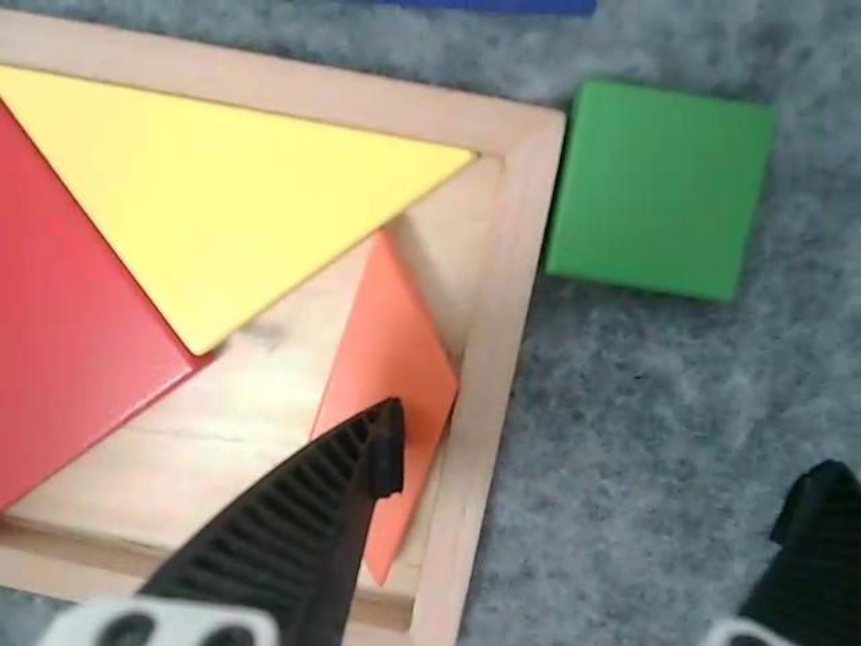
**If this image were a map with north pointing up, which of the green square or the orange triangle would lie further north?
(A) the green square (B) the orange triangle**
(A)

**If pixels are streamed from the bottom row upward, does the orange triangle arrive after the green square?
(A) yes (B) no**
(B)

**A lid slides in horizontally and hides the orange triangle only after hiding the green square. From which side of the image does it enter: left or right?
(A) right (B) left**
(A)

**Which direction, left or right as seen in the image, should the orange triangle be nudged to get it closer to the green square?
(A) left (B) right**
(B)

